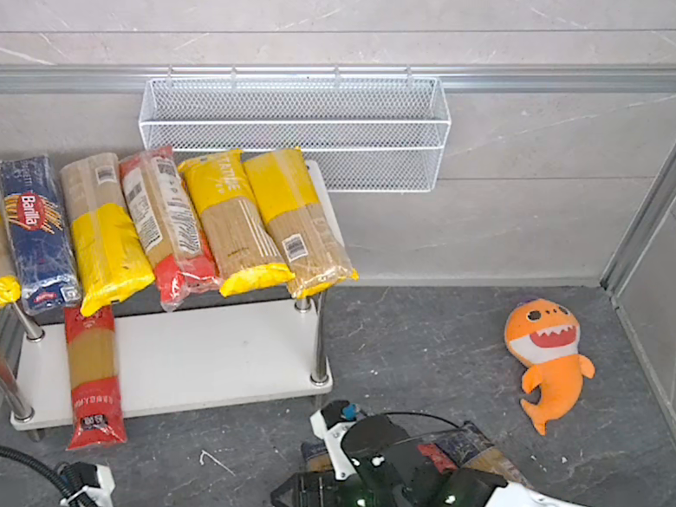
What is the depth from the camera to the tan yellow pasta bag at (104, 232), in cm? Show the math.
Edges: (70, 240), (138, 224)
Real size ≈ 8.5 cm
Apparent size = √((138 - 70)² + (240 - 224)²) = 70 px
Focal length ≈ 630 px
Depth = focal length · real size / apparent size = 630 · 8.5 / 70 = 76.5 cm
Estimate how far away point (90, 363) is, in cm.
99.5
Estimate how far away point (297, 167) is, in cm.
84.7
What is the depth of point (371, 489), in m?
0.651
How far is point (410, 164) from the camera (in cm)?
99.7
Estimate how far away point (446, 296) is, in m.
1.221
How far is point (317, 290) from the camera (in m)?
0.731
